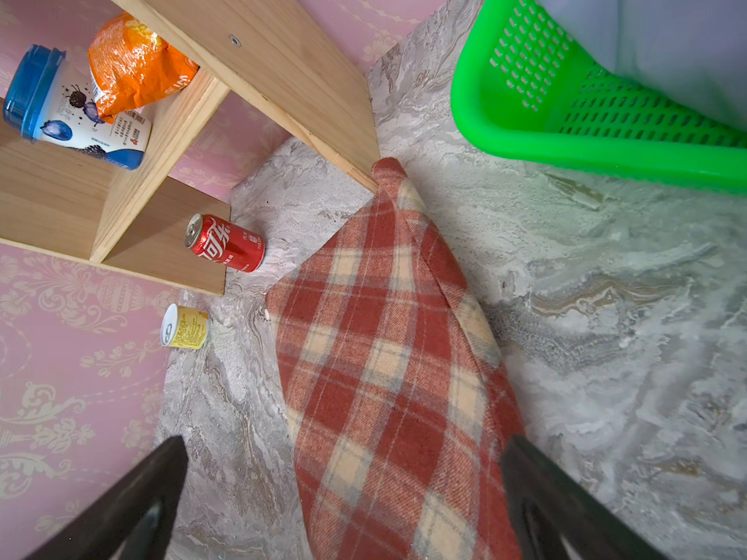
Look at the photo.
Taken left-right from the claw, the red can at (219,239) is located 186 millimeters left.
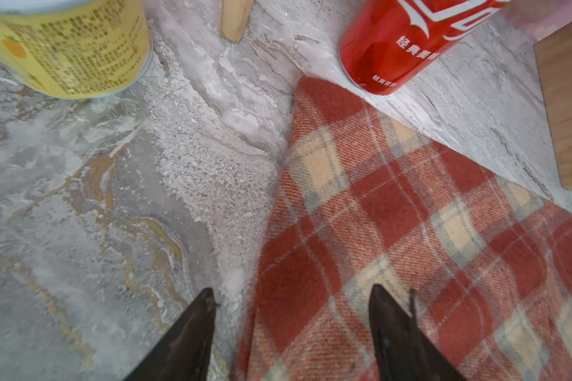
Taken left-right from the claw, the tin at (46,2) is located 92 millimeters left.
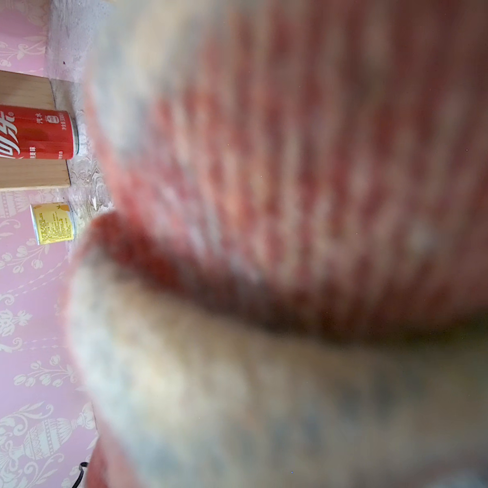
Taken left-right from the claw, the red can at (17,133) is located 282 millimeters left.
